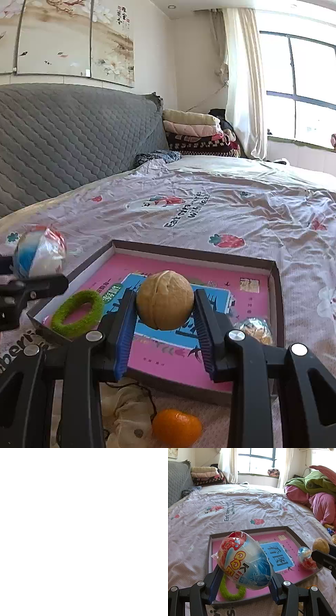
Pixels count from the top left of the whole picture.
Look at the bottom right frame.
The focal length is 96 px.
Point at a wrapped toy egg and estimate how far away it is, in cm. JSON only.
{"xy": [245, 562], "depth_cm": 8.2}
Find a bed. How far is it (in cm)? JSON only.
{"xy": [184, 530], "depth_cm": 35.2}
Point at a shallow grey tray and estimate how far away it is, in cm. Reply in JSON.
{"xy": [254, 531], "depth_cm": 34.5}
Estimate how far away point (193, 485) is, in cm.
134.7
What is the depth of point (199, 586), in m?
0.070
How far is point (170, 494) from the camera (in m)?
0.683
